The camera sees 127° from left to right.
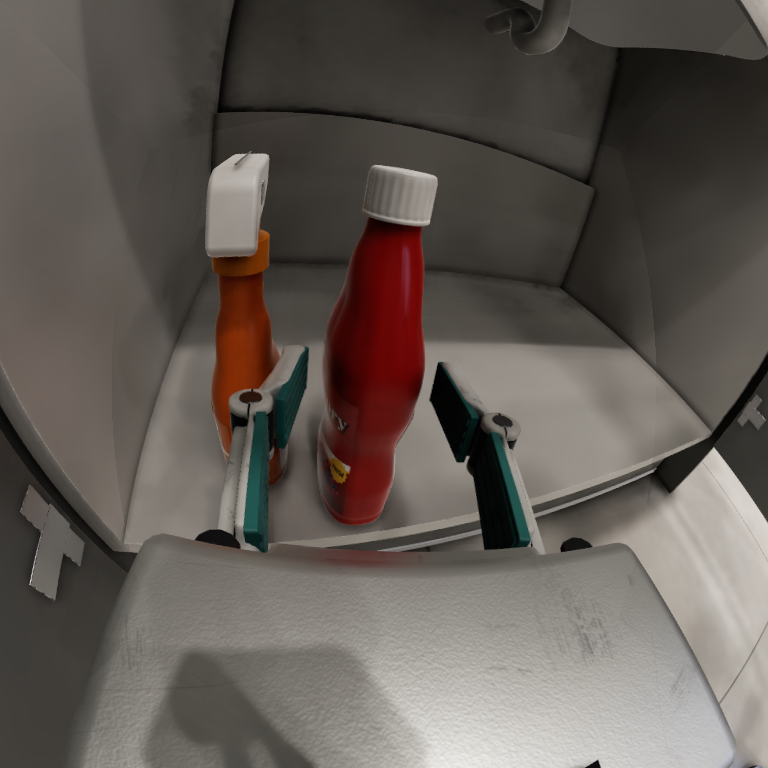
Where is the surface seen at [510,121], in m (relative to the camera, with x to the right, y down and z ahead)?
(0.259, -0.536, 0.534)

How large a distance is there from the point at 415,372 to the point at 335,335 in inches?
1.69

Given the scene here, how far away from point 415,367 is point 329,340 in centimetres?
4.8

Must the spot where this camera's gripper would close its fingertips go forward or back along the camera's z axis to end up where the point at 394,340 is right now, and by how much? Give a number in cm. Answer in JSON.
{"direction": "back", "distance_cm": 2.2}

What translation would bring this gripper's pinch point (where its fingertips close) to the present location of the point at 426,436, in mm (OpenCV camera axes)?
(46, 48, 154)

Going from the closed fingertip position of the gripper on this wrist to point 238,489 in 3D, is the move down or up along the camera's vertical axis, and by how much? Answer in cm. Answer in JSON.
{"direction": "down", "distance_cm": 2.5}

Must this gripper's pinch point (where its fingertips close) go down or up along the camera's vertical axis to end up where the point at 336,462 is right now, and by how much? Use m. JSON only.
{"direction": "down", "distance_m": 0.045}

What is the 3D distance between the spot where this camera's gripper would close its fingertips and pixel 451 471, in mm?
161

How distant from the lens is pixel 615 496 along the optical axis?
507 mm

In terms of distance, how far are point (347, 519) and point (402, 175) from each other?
0.699ft

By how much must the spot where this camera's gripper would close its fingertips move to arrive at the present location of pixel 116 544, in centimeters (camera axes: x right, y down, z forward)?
(-19.4, 11.7, 1.2)

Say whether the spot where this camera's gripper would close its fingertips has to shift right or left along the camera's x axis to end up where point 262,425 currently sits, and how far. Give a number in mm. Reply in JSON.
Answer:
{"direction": "left", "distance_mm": 34}

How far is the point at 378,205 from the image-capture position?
129 millimetres

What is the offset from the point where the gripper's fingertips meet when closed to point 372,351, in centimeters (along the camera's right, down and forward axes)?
(0.1, -1.6, -2.2)

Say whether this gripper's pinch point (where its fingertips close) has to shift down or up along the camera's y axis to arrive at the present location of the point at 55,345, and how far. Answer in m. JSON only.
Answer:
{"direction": "up", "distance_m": 0.023}

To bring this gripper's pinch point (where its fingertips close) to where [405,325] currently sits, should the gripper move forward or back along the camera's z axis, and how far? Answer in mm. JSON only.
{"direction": "back", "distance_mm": 22}

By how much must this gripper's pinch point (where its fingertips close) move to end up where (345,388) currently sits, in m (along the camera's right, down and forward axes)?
(-0.013, 0.000, -0.010)

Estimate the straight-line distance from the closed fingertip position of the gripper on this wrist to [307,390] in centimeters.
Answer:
19.1

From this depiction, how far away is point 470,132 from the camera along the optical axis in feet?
1.777

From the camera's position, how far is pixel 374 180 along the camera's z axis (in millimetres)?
125
